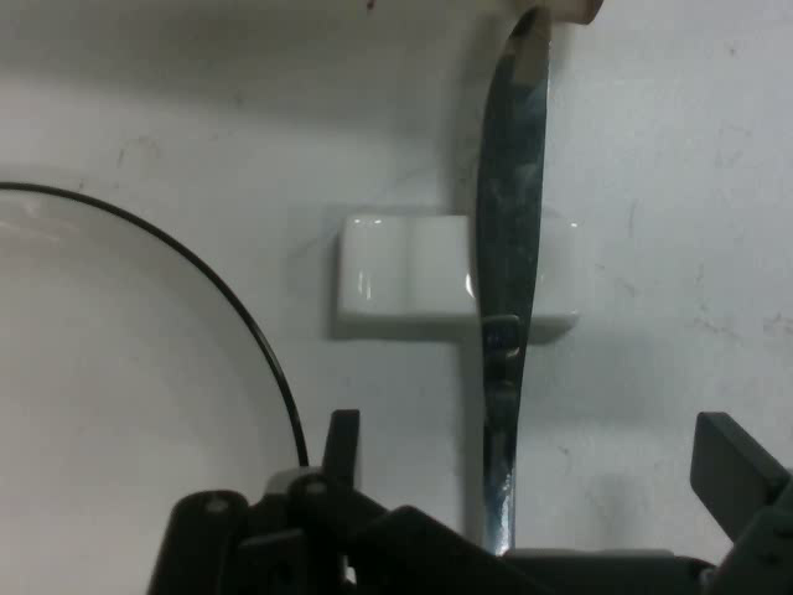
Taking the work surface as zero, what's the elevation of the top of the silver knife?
2.2 cm.
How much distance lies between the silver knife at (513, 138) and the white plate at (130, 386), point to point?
13.4 cm.
